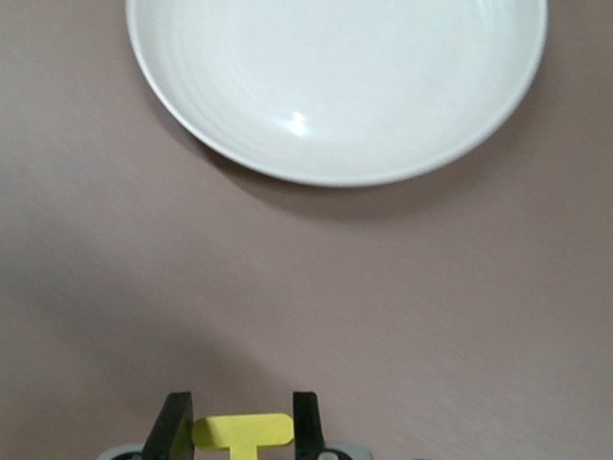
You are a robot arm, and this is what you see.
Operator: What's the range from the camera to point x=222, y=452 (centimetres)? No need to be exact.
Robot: The camera is 22 centimetres from point x=222, y=452.
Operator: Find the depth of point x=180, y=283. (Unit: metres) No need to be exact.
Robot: It's about 0.24 metres away.
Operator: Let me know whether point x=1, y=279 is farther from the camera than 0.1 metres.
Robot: Yes.
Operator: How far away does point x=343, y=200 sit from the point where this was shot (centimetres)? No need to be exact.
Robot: 25 centimetres, roughly.
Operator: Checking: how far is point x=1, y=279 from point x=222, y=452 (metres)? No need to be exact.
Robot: Roughly 0.13 metres.
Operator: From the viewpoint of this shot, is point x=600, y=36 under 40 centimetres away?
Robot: Yes.
